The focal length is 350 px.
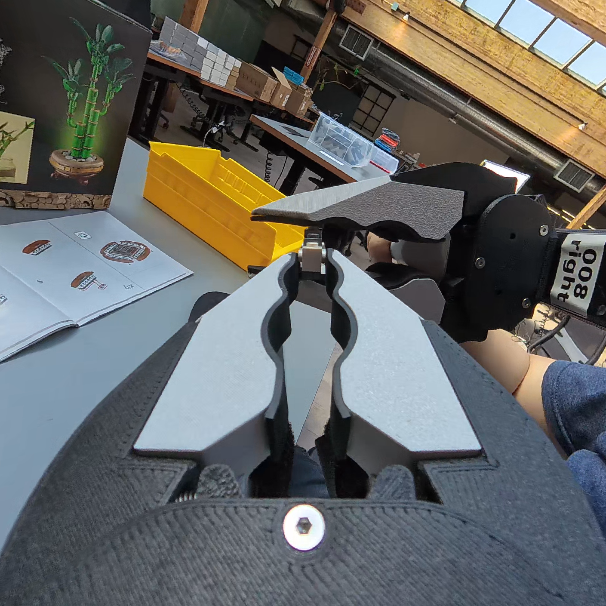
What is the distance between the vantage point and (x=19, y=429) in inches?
10.79

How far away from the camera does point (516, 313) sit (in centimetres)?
18.9

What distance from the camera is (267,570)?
0.048 metres

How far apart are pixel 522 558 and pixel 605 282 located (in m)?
0.150

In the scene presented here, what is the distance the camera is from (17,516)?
23.7 centimetres

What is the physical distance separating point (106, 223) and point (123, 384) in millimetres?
535

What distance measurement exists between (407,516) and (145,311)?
431 mm

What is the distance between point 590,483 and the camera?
25.4cm

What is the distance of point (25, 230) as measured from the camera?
0.437m

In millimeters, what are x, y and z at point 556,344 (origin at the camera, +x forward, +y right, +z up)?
(2319, 1736, -276)

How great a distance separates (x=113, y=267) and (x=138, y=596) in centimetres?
48.0

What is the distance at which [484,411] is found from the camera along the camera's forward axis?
70 mm

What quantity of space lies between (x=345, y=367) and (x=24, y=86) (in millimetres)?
509

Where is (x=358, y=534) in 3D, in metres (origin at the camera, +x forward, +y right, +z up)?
(0.051, 0.008, -0.033)

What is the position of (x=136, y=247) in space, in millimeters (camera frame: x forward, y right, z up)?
(522, -246, 86)

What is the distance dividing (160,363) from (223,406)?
0.022m

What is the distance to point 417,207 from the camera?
16.1 centimetres

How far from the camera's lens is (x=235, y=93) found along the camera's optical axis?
351.8 cm
